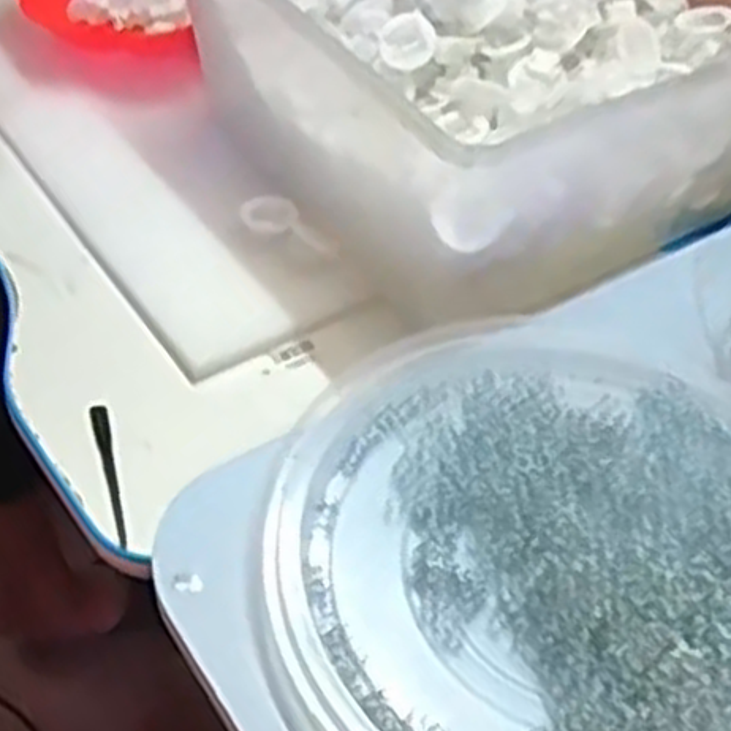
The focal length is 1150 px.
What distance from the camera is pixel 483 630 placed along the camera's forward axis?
432 millimetres

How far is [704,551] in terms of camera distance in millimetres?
450

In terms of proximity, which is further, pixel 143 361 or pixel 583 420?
pixel 143 361

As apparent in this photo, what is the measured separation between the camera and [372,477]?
47.1 cm

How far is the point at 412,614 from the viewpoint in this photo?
43.5 centimetres

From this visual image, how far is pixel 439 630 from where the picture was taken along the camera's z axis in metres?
0.43

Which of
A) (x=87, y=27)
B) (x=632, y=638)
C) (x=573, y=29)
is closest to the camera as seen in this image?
(x=632, y=638)

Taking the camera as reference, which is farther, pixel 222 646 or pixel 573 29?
pixel 573 29

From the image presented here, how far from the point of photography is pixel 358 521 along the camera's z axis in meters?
0.46

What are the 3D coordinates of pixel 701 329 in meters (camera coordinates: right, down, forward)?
(0.151, -0.016, 0.551)

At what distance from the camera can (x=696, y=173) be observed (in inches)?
25.24

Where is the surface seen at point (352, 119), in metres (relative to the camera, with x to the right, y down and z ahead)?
(-0.008, -0.121, 0.576)

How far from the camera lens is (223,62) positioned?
69.2 centimetres

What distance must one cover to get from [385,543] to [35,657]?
86.3cm

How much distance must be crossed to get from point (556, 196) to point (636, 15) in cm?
21.3

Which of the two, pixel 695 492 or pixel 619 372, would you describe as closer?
pixel 695 492

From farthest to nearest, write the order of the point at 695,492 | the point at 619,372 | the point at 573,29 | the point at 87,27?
the point at 87,27
the point at 573,29
the point at 619,372
the point at 695,492

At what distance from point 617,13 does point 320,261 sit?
235mm

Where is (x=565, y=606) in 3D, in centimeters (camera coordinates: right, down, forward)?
(7.1, 8.7, 42.7)

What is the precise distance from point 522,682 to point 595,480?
0.305 ft

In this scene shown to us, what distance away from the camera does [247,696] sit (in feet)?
1.34

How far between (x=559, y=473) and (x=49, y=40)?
511 mm

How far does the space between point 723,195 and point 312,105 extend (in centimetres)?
23.9
